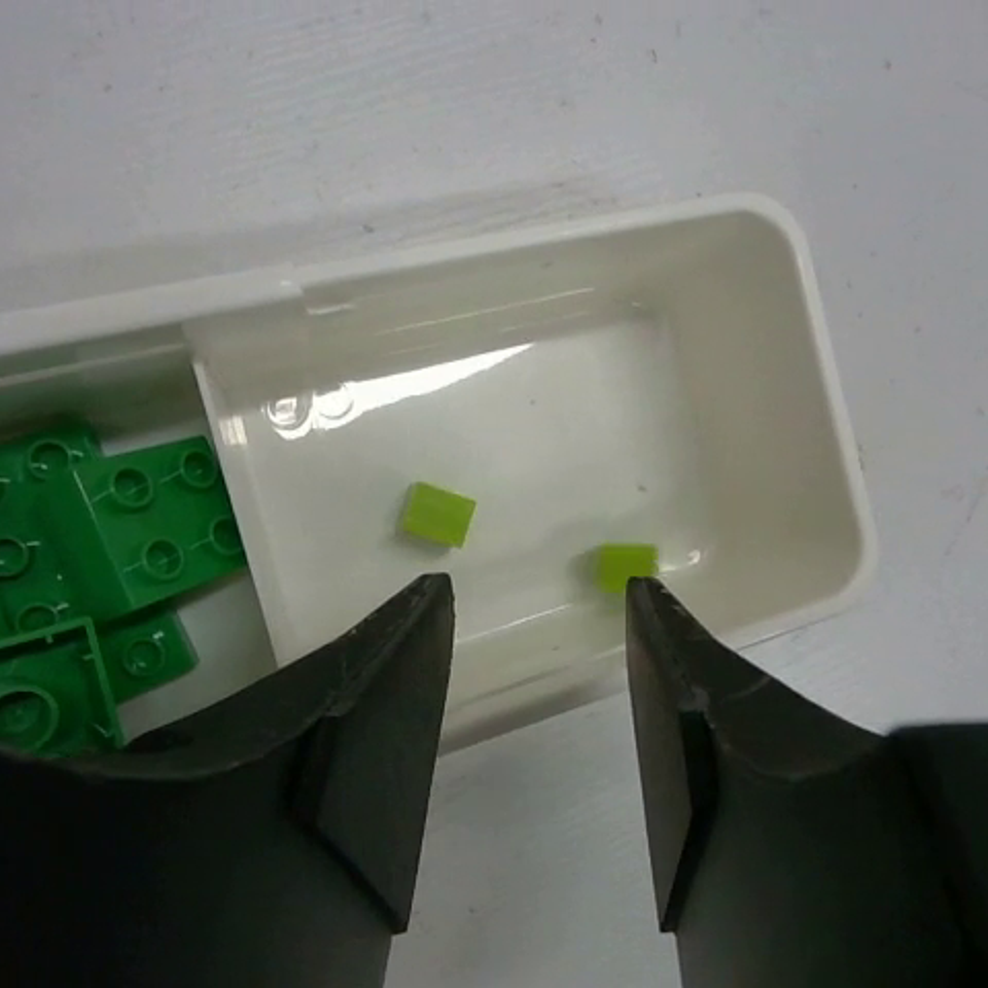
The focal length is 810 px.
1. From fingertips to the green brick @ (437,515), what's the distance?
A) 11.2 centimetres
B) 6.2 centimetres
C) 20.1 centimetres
B
